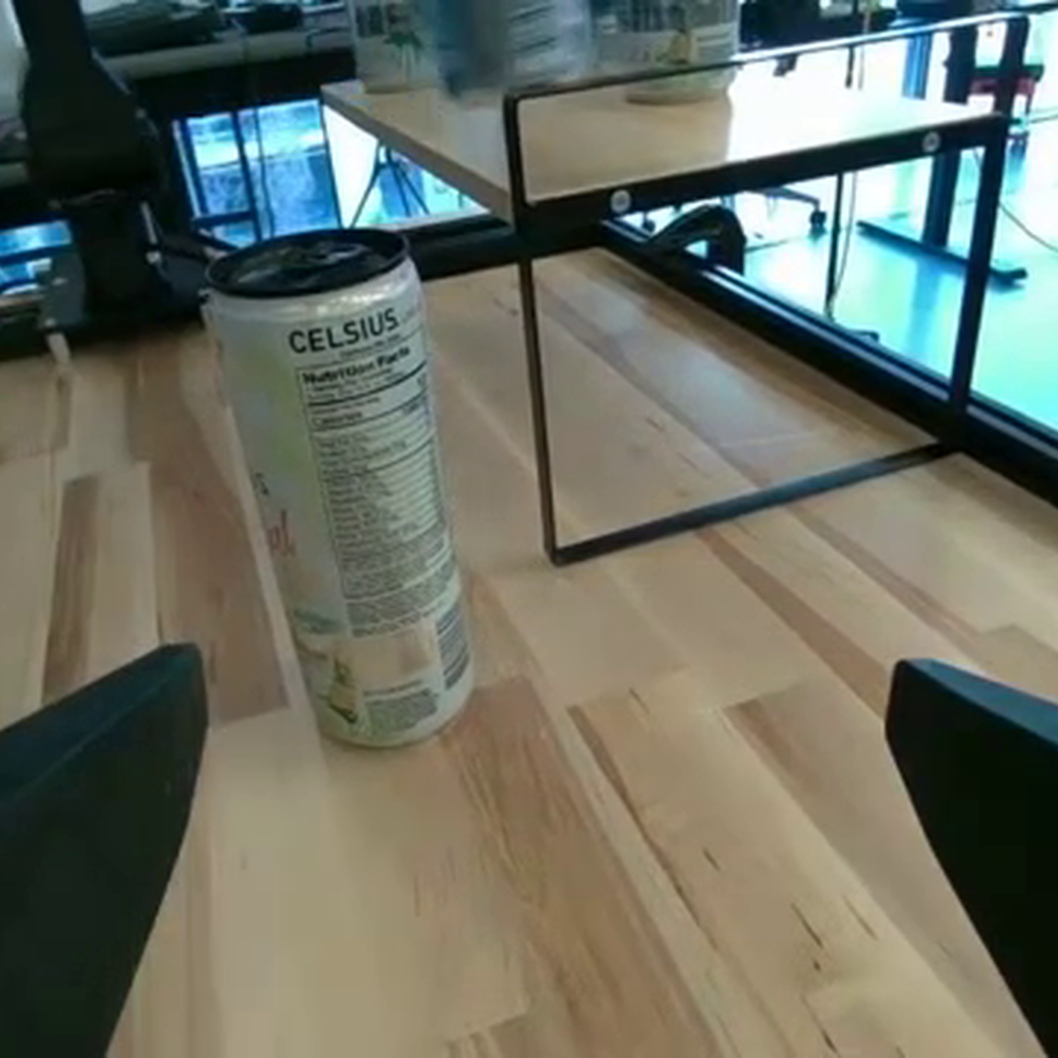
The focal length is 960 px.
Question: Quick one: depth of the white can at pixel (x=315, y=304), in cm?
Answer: 23.4 cm

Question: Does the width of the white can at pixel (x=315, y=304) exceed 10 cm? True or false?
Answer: false

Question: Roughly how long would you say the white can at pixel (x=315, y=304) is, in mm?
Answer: 159 mm

